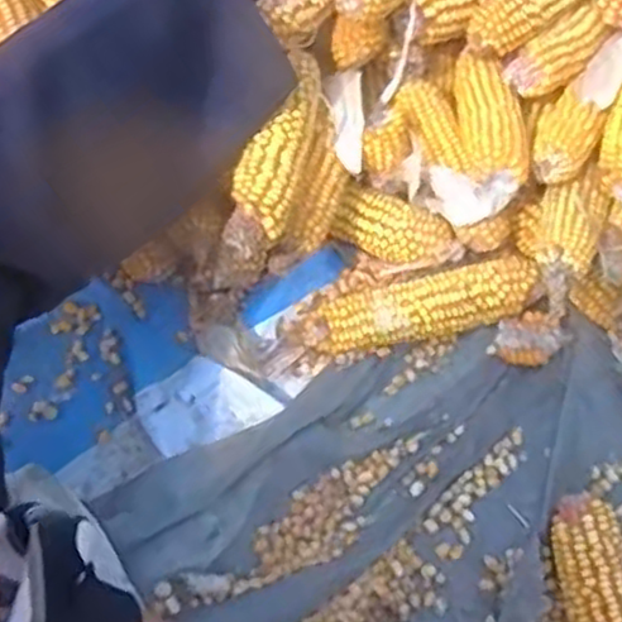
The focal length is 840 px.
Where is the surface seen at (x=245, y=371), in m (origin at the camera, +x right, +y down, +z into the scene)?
(-0.047, 0.044, 0.630)

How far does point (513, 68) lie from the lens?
62.5cm

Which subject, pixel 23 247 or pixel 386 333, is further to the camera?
pixel 386 333

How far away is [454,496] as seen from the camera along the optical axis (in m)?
0.622

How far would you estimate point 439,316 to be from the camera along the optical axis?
0.637 m

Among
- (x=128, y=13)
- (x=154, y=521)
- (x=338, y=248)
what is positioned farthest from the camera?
(x=338, y=248)

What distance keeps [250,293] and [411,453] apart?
0.176m

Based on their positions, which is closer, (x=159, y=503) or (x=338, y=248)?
(x=159, y=503)

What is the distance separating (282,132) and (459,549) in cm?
32.1

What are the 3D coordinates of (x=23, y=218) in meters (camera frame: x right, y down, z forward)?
(-0.151, -0.049, 0.452)

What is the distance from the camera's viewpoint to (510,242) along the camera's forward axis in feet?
2.187

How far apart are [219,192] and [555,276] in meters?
0.251

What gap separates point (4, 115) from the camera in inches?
18.67

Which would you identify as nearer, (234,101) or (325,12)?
(234,101)

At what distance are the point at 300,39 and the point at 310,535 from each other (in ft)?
1.185

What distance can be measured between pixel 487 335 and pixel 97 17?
36.9cm

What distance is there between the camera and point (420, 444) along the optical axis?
0.639 meters

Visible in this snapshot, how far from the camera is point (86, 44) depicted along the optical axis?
512 millimetres

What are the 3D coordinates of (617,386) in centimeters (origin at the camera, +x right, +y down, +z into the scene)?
(23.2, 5.7, 63.0)

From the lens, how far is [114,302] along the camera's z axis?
67.1 cm

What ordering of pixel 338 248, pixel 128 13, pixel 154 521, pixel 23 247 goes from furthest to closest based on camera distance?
1. pixel 338 248
2. pixel 154 521
3. pixel 128 13
4. pixel 23 247

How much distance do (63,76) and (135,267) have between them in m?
0.186

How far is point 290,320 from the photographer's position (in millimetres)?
663
